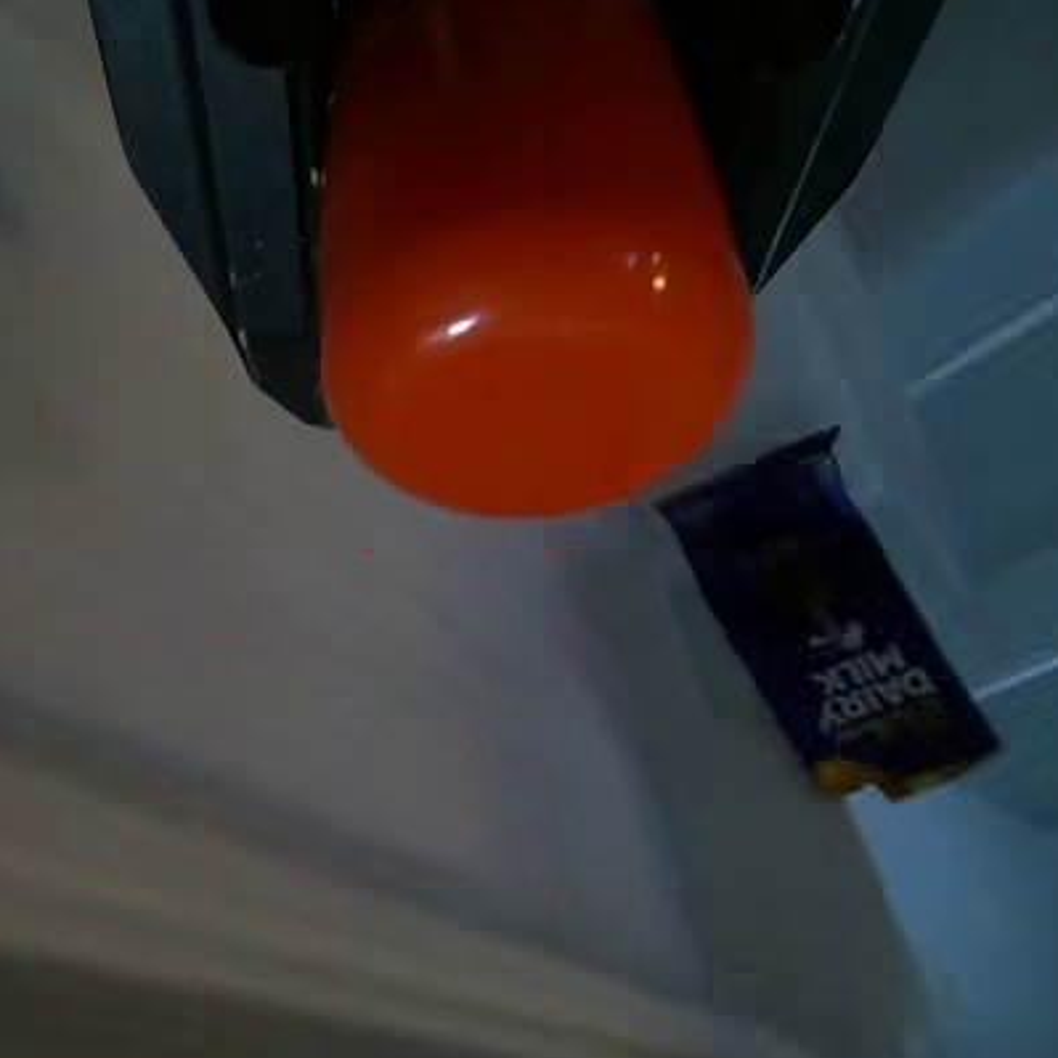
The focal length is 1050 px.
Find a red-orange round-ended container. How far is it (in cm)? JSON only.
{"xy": [536, 300], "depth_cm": 6.2}
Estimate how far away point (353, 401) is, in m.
0.069
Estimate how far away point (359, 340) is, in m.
0.066
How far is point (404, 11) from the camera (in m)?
0.071
